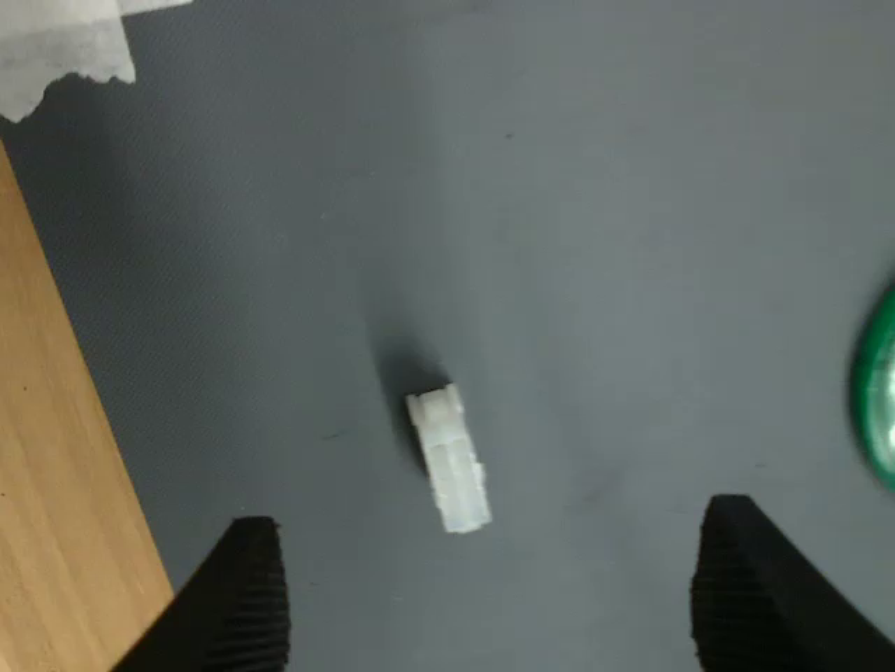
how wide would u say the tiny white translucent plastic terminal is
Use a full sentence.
The physical width of the tiny white translucent plastic terminal comes out to 1.1 centimetres.
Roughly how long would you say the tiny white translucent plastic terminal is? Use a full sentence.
The true length of the tiny white translucent plastic terminal, not its pixel size, is 3.2 centimetres.
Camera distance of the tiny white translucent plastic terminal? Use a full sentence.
From the lens, the tiny white translucent plastic terminal is about 18.6 centimetres away.
